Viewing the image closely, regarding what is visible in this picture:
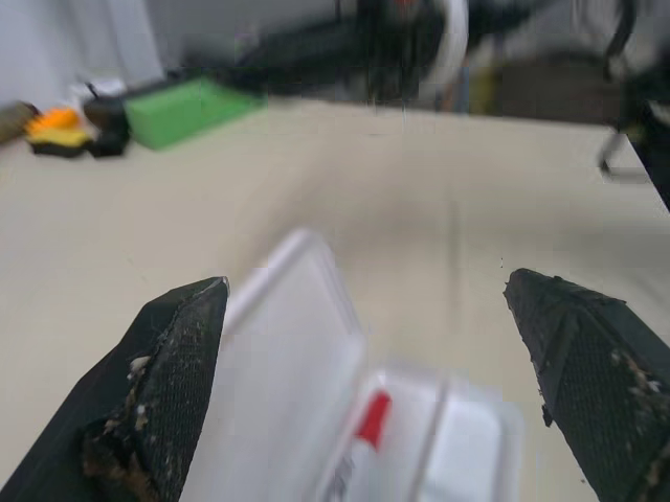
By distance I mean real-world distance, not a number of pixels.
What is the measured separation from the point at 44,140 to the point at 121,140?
95mm

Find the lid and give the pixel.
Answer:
(289, 356)

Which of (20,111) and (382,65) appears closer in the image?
(382,65)

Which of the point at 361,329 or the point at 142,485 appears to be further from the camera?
the point at 361,329

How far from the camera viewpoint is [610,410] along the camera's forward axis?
0.217 feet

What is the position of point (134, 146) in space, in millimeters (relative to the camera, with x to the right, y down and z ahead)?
(-266, -141, 542)

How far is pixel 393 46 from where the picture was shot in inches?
7.63

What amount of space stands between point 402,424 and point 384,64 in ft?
0.62

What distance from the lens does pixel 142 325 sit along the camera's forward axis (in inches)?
2.83

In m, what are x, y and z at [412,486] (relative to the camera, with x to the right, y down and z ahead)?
(0.038, 0.115, 0.201)

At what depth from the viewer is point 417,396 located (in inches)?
9.34

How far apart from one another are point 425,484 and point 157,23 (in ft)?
2.93

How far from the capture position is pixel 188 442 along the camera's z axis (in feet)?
0.24

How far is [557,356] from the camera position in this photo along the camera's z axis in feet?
0.27

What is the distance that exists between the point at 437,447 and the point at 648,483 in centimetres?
16.9

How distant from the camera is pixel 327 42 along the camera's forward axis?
7.78 inches

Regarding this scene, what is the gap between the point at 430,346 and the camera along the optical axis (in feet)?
0.87

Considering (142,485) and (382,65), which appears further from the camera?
(382,65)
